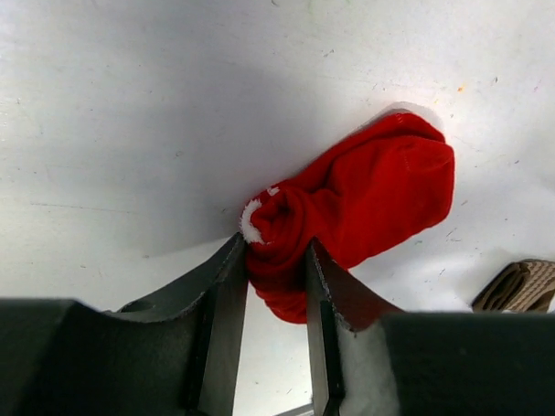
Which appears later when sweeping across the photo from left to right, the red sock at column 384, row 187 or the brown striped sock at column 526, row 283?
The brown striped sock.
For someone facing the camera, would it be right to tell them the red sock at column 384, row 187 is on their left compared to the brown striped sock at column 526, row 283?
No.
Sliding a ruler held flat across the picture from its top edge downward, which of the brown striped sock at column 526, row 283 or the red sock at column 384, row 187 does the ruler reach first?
The red sock.
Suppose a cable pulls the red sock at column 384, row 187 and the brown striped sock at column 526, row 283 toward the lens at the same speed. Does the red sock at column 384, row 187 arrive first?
Yes.
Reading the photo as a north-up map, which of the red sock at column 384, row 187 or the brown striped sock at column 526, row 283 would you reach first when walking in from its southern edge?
The brown striped sock.
